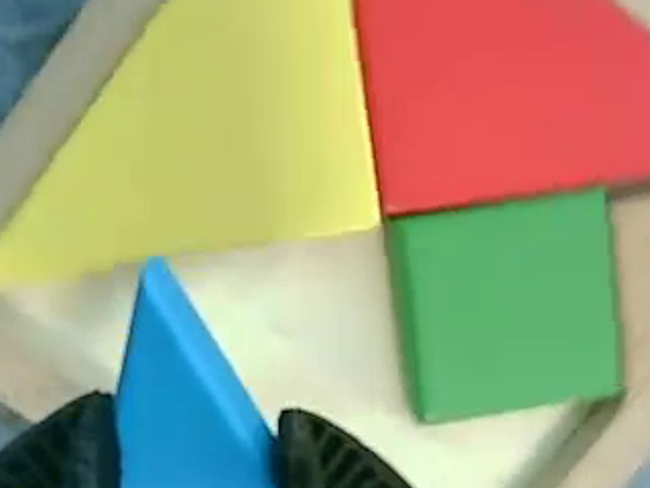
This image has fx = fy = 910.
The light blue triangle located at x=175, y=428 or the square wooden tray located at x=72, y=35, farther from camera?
The square wooden tray sits farther back.
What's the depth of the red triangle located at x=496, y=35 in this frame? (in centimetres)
About 14.5 centimetres.
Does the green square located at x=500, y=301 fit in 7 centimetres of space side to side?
Yes.
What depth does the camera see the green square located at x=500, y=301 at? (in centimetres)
I'd say 15.1 centimetres.
